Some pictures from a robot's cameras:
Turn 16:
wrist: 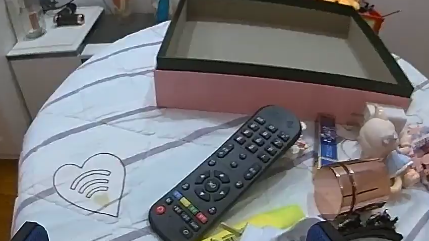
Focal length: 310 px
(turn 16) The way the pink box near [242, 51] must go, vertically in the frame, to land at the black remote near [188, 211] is down.
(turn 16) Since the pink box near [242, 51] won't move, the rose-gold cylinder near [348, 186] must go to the left in the image to meet it.
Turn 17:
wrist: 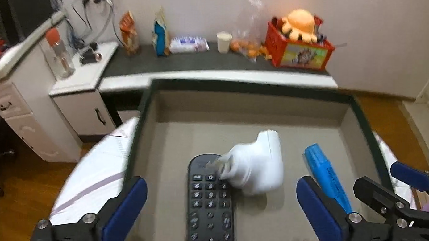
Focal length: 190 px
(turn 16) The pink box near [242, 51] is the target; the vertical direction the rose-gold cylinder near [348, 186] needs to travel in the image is up.
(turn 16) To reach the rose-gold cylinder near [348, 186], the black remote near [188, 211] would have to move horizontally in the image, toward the right.
